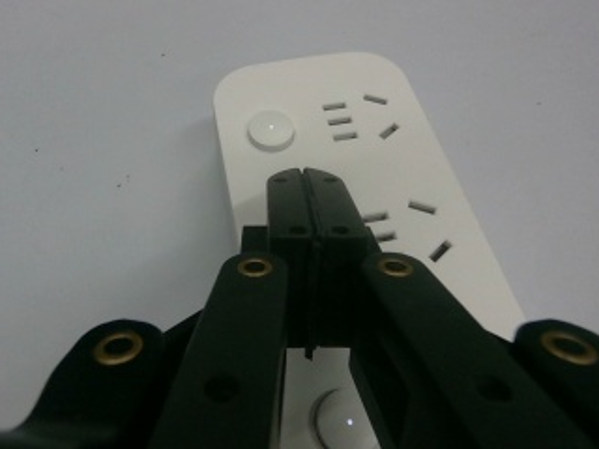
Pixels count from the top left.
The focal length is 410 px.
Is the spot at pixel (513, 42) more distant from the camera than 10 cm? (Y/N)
Y
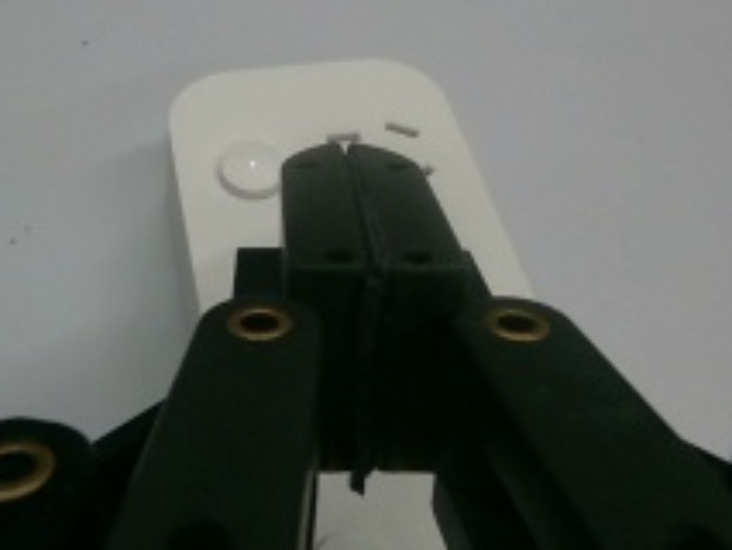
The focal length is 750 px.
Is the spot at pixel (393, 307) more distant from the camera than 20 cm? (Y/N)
N
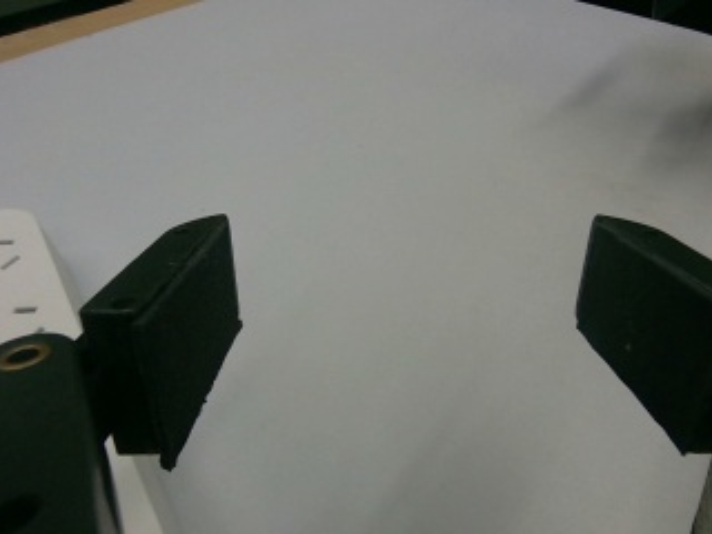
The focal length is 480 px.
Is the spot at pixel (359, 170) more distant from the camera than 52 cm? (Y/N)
N
